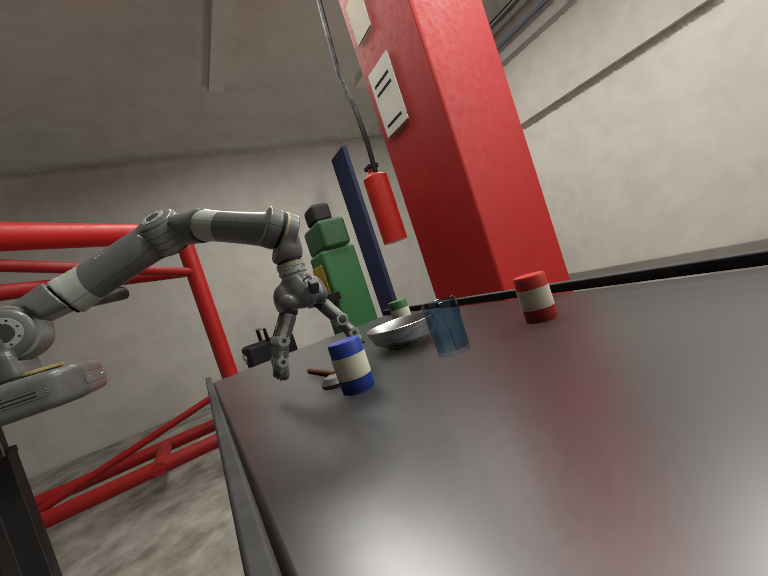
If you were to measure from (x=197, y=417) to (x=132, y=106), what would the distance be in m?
4.103

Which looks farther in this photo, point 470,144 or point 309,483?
point 470,144

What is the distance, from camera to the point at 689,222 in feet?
13.935

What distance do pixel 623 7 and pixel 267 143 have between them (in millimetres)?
5443

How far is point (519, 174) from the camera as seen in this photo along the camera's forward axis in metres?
2.265

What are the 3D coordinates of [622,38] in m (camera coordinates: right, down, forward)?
(2.746, -2.873, 4.182)

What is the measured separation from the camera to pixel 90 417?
5.084 m

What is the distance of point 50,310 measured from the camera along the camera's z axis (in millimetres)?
823

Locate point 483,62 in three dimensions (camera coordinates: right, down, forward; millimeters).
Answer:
(615, -1394, 2245)

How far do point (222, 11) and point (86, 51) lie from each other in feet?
4.541

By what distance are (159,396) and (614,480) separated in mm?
6502

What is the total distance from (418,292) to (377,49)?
5729 mm

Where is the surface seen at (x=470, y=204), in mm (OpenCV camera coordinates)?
(501, -484, 2104)

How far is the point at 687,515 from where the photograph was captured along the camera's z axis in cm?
19.7

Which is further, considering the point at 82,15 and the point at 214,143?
the point at 214,143

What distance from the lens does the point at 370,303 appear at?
4.451 meters

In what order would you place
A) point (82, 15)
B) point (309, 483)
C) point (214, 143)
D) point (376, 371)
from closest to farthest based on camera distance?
point (309, 483), point (376, 371), point (82, 15), point (214, 143)

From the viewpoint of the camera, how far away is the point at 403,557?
23.2cm

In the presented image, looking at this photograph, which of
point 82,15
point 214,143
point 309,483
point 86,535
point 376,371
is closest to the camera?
point 309,483

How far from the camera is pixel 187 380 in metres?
5.671

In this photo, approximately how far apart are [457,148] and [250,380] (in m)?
1.655

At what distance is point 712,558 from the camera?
0.560 ft

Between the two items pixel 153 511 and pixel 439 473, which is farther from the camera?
pixel 153 511
